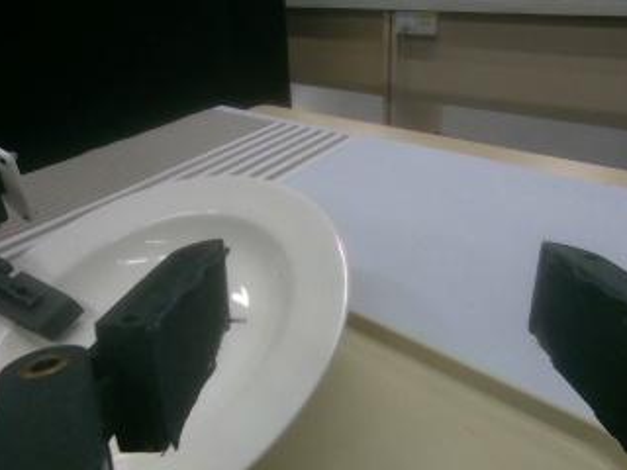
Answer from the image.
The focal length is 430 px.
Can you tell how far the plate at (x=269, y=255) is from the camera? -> 9.8 in
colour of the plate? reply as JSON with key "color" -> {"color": "white"}
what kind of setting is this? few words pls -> Indoor tabletop
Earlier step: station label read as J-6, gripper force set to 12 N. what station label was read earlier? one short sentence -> The station label read earlier was J-6.
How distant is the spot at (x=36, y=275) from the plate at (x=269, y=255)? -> 5.3 in
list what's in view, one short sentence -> I can see a white plate, a beige tray, a striped mat, a pale tabletop, dark gripper fingers and a wall outlet in the background.
